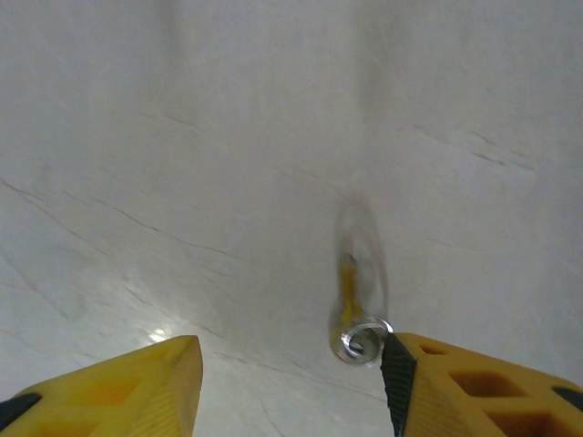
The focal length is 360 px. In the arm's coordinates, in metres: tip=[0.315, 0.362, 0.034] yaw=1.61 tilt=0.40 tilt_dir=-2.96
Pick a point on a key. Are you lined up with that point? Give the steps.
Key: pixel (354, 309)
Where the gripper would land: (296, 327)
Gap right in the image ≈ 0.018 m
Gap up in the image ≈ 0.006 m
Image right, in the arm's axes = (cos(yaw), sin(yaw)) = (cos(1.61), sin(1.61)) = (-0.039, 0.999)
Image up, in the arm's axes = (-sin(yaw), cos(yaw)) = (-0.999, -0.039)
Move = gap right · image right + gap up · image up = 0.018 · (-0.039, 0.999) + 0.006 · (-0.999, -0.039) = (-0.007, 0.018) m
Goal = tip + move = (0.315, 0.362) + (-0.007, 0.018) = (0.308, 0.380) m
Length of the move = √((-0.007)² + 0.018²) = 0.019 m
Lined up (within 0.02 m)? 0.019 < 0.02, so yes
